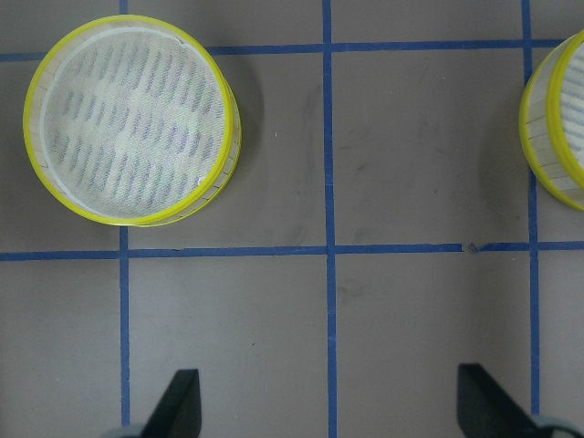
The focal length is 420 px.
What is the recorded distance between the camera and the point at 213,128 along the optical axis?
46.3 cm

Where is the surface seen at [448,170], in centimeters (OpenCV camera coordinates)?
(17.7, -5.4, 49.6)

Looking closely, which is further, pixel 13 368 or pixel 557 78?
pixel 13 368

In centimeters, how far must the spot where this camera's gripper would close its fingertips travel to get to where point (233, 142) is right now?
32.6

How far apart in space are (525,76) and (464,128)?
0.095 m

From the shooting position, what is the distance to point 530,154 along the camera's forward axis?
48.1 cm

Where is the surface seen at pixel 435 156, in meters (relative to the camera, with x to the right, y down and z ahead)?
(0.162, -0.070, 0.496)

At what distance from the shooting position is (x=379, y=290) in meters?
0.495

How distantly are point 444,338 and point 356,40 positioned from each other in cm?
36.5

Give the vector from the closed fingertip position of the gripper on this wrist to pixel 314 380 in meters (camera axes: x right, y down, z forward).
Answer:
(0.009, 0.133, 0.335)

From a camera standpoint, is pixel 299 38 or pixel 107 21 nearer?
pixel 107 21

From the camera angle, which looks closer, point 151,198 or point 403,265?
point 151,198

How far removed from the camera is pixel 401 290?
0.495m

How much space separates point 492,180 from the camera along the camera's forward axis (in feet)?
1.627

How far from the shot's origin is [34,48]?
0.495 meters

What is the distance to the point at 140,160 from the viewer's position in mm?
464

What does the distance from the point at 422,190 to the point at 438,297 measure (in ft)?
0.415

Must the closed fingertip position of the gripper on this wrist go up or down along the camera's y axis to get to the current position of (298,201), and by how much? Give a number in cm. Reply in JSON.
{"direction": "up", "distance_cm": 7.8}

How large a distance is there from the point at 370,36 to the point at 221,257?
1.029ft

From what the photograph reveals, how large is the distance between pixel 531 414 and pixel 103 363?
507mm

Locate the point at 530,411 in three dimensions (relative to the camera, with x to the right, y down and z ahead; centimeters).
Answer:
(27.3, 22.9, 49.2)

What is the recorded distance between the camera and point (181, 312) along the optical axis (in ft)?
1.630

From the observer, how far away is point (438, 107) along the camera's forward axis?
496 millimetres

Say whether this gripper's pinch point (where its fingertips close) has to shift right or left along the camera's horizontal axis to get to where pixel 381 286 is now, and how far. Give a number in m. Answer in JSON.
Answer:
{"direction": "right", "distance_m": 0.088}

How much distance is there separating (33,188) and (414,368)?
0.496 m
